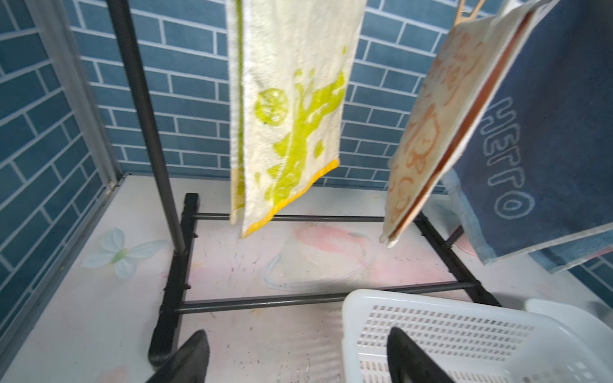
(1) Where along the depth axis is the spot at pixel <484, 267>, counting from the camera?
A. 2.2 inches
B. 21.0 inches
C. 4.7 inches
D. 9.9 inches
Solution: B
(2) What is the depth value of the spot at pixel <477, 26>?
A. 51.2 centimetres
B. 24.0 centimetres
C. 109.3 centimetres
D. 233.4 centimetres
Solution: B
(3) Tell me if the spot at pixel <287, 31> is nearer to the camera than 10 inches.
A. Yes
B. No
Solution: A
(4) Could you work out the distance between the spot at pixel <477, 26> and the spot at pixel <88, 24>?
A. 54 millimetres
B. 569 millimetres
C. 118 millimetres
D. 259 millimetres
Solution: B
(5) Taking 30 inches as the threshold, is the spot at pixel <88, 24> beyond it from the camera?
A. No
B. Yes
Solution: A
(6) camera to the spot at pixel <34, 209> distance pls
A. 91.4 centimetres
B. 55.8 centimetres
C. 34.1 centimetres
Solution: C
